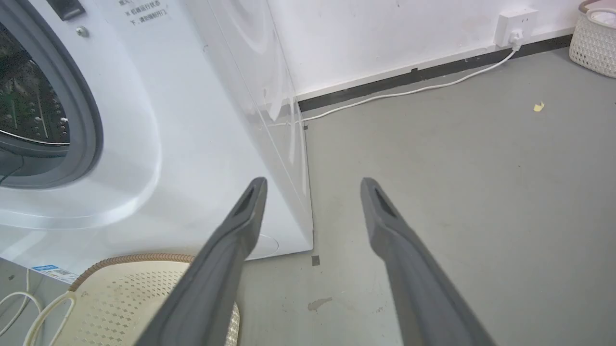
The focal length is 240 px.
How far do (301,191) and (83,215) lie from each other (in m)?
0.365

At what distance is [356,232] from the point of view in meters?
0.499

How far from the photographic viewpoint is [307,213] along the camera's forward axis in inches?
18.44

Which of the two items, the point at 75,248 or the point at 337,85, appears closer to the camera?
the point at 75,248

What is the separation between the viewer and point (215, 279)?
0.207ft

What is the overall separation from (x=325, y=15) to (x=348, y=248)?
0.604 metres

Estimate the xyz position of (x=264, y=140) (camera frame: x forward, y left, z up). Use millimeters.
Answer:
(290, 51, 37)

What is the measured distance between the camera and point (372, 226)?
0.293ft

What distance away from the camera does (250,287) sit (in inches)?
18.68

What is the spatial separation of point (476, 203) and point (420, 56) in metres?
0.488

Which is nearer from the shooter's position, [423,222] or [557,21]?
[423,222]

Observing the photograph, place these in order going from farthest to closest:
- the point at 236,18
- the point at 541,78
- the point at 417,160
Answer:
the point at 541,78 → the point at 417,160 → the point at 236,18

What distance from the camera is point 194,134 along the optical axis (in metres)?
0.246

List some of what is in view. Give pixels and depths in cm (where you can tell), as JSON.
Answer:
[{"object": "white power cord", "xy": [409, 92]}, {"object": "socket", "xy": [518, 21], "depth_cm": 63.7}, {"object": "washing machine", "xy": [192, 120], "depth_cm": 23.4}]

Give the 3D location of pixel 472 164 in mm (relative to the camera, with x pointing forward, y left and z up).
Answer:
(533, -383, 13)

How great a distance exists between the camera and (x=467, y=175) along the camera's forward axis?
0.518 meters

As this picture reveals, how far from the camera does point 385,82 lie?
2.523 feet

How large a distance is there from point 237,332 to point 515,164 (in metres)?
0.663
